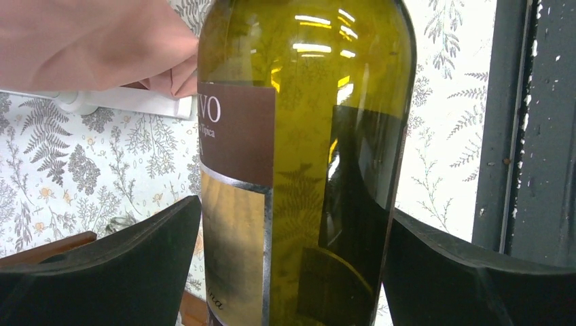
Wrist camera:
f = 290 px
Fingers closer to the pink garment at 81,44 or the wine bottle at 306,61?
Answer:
It's the wine bottle that's closer.
